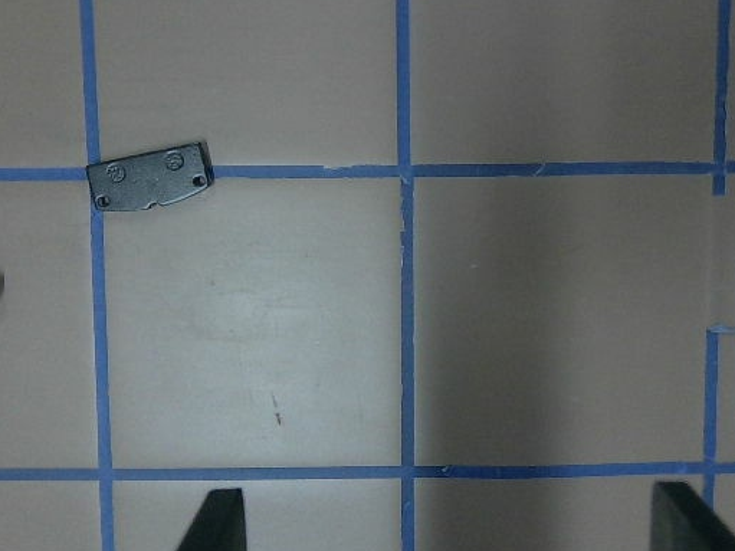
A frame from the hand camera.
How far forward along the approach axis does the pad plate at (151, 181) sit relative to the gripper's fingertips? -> 14.0 in.
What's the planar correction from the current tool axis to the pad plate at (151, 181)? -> 7.8 in to the left / 3.0 in up.
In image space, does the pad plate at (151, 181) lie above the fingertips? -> Yes.
